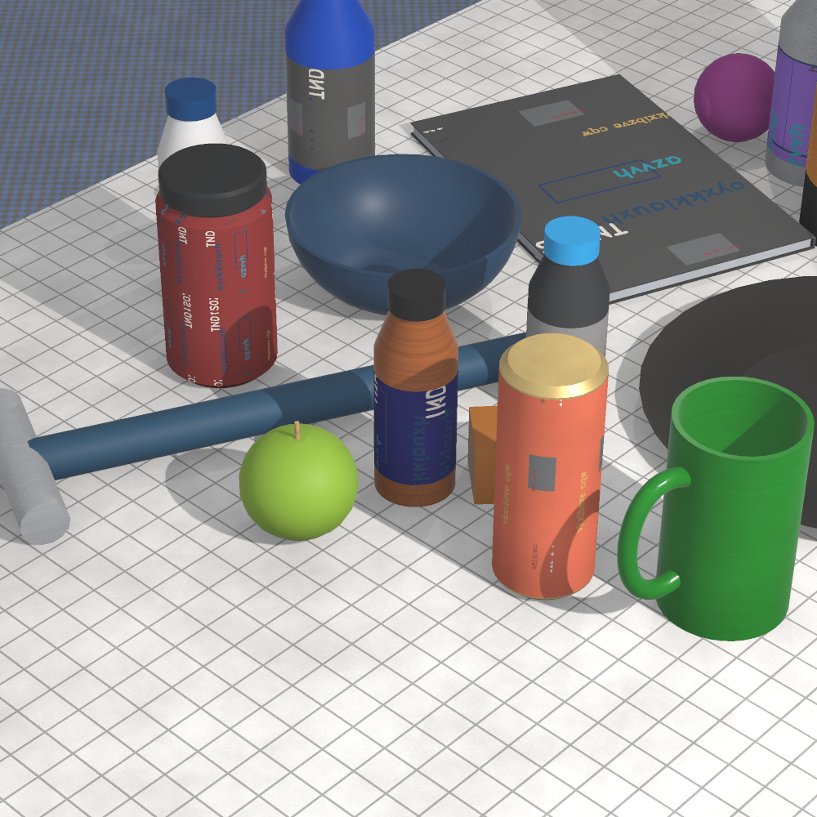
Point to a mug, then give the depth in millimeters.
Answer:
[725,509], 1055 millimeters

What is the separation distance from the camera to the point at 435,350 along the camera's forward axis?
1136 millimetres

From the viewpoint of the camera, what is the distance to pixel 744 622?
3.598ft

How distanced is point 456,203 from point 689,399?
0.348 meters

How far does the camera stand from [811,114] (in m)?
1.433

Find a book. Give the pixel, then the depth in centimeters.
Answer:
(619,183), 145.0 centimeters

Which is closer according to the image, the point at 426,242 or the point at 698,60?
the point at 426,242

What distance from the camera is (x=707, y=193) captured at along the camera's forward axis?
1.440m

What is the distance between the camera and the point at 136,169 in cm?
147.9

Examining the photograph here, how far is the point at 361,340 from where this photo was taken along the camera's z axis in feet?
4.321

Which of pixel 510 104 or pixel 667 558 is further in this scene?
pixel 510 104

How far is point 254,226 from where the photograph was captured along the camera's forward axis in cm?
121.7

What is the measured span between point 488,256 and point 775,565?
0.983ft

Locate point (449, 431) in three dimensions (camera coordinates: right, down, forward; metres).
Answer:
(0.022, 0.012, 1.170)

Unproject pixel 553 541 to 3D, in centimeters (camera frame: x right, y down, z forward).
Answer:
(7.2, 6.6, 110.0)

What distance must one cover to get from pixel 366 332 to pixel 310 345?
3.6 cm

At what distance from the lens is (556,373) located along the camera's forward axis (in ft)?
3.469

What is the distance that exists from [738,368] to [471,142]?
11.79 inches

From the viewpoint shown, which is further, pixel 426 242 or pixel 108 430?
pixel 426 242
